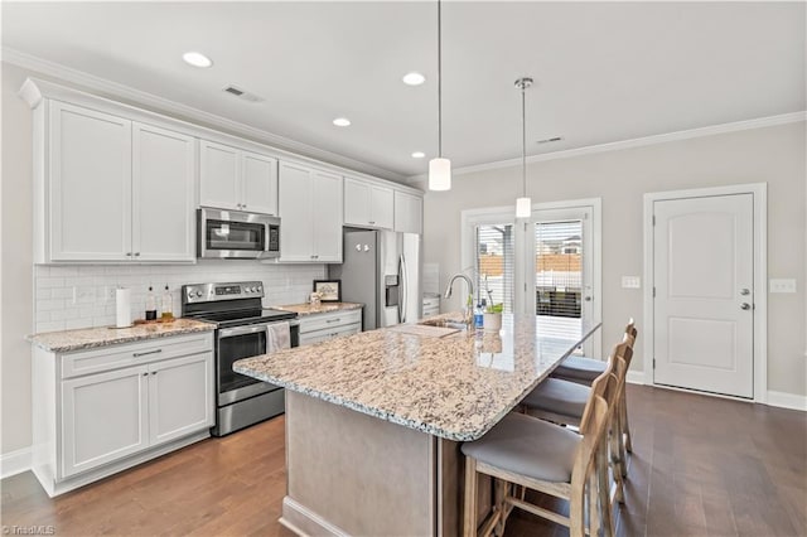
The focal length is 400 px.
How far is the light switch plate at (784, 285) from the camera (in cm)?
369.3
